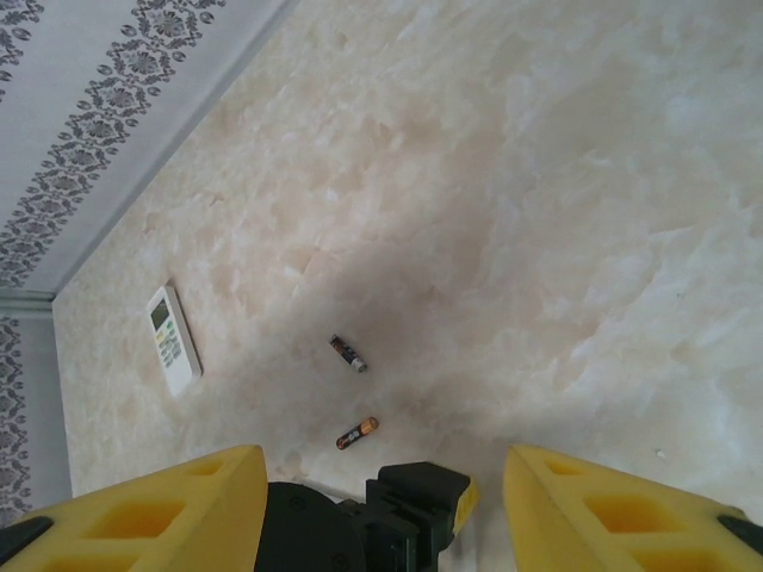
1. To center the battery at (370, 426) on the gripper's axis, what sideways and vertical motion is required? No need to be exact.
In gripper coordinates, pointing the fingers straight at the battery at (370, 426) calls for a shift of 0.01 metres left and 0.19 metres down.
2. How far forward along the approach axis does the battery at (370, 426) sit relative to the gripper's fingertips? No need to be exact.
Depth-wise, along the approach, the battery at (370, 426) lies in front of the fingers by 0.22 metres.
